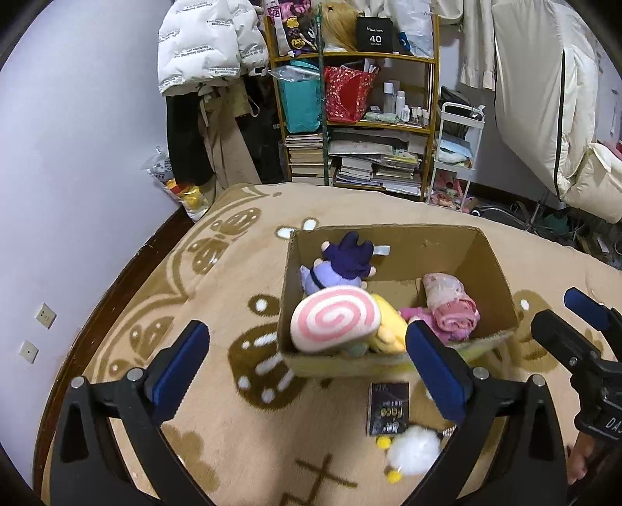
At what distance from the camera does the spot at x=230, y=390 appear?
Answer:
roughly 255 mm
How far into the scene is the brown cardboard box located at x=485, y=268, counting from the camera?
Answer:
roughly 241 mm
Tell me how far into the scene the spot at x=260, y=163 sits, measured from the camera.
Answer:
roughly 1170 mm
For this image, is the camera closer to the spot at x=283, y=167 or not, when compared with the spot at x=462, y=117?
Answer:
nope
I want to know how far the brown cardboard box located at x=485, y=268 is from the spot at x=260, y=163.
Answer:
roughly 1150 mm
